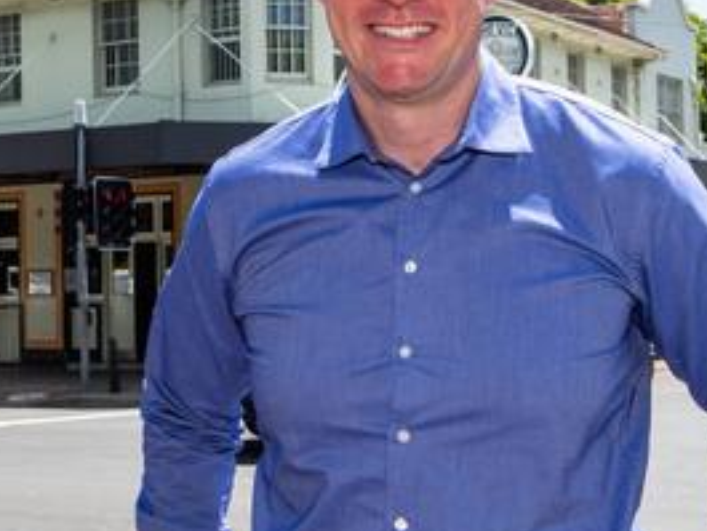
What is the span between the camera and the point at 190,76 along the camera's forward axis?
2809 cm

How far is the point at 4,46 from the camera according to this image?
3044 cm

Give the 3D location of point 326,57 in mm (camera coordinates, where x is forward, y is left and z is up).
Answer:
(28256, 466, 3626)

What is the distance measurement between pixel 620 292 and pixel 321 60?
1021 inches

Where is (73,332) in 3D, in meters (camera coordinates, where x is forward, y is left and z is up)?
(30.15, 5.21, -1.24)

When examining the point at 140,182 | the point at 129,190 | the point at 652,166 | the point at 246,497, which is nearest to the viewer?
the point at 652,166

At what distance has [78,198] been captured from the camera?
24281 millimetres

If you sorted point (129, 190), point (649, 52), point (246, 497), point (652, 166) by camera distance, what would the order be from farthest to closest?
point (649, 52), point (129, 190), point (246, 497), point (652, 166)

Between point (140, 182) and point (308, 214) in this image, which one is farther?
point (140, 182)

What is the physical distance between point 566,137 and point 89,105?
27.3 meters

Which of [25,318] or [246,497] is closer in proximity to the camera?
[246,497]

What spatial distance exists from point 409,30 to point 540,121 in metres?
0.23

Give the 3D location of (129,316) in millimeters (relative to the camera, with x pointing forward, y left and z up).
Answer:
(29627, 4094, -922)

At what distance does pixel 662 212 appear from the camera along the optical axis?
2.24 meters

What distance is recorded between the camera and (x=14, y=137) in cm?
2694

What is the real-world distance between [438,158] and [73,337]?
28.4 m

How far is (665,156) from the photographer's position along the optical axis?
2322 mm

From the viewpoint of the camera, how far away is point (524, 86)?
7.92 ft

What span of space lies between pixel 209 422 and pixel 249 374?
11 centimetres

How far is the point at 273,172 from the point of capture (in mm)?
2387

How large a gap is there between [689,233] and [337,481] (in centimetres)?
59

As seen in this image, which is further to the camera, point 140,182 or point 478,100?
point 140,182

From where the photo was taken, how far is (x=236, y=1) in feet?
90.9
